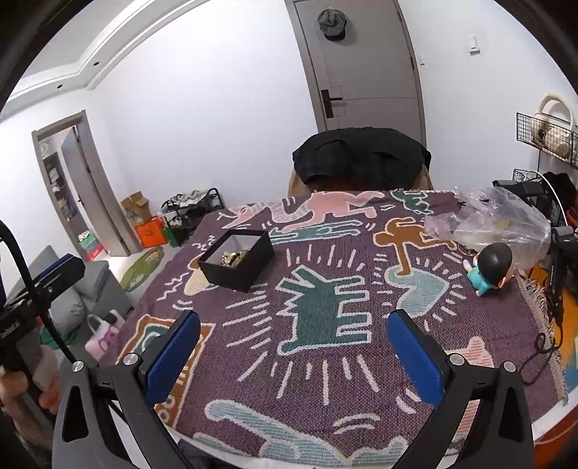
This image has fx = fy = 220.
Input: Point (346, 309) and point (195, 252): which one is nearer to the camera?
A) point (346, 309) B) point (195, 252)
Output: A
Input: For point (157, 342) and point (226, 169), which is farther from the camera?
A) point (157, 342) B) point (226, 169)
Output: B
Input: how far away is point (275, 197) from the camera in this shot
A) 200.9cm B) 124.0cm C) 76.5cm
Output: A
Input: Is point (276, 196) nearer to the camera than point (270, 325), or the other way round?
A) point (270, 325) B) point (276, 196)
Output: A
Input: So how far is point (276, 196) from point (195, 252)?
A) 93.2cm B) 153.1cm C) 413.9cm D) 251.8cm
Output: B
